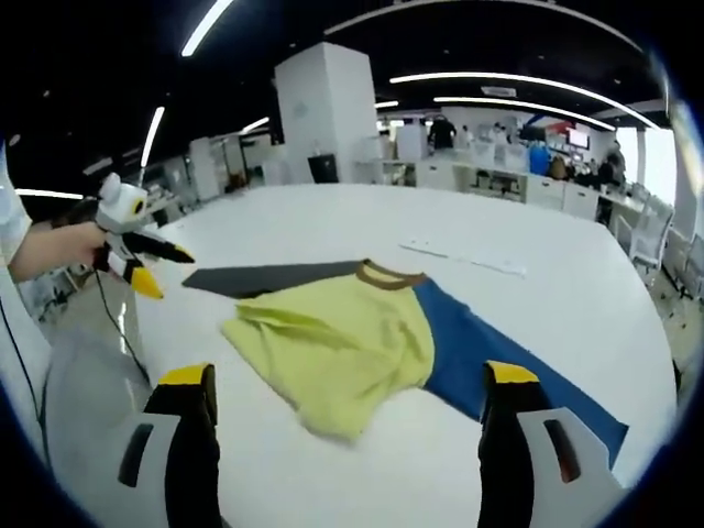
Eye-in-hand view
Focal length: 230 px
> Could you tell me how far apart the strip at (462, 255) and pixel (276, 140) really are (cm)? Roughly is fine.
362 centimeters.
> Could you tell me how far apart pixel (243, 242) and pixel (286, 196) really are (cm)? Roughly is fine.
66 centimeters.
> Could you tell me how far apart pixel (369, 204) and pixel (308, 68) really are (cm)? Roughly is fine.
284 centimeters.
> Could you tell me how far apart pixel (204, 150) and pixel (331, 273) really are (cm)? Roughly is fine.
623 centimeters.
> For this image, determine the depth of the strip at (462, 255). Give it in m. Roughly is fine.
0.47 meters.
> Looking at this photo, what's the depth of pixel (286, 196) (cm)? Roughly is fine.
128 centimeters.
